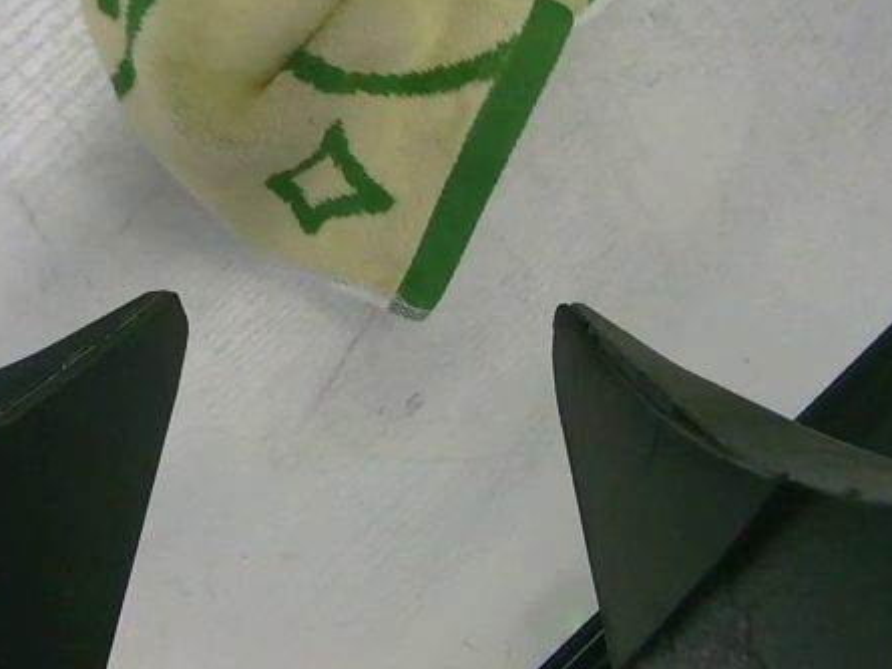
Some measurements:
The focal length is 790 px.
Operator: How far apart are the fingertips and the yellow towel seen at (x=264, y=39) in meters?
Robot: about 0.110 meters
